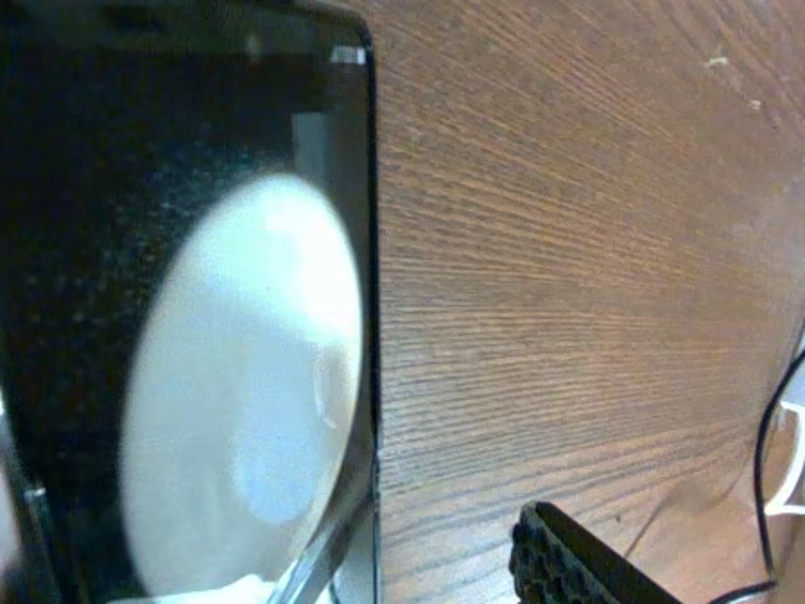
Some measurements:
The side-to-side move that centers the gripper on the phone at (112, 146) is 30 mm left.
